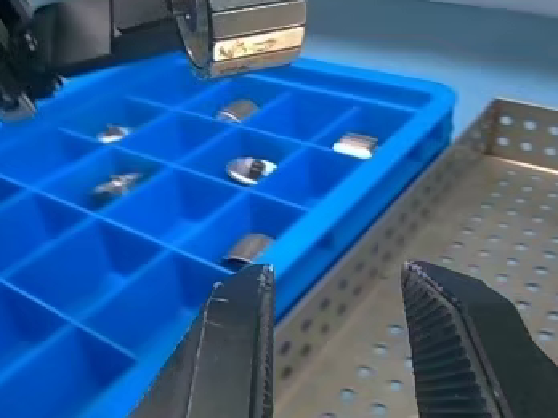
Could you estimate how far the blue tray at (183, 200) is from the camera (cm)? Roughly is fine. Tell me briefly.
Somewhere near 38 cm.
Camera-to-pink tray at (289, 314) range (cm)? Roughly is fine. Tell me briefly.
This photo doesn't show any pink tray.
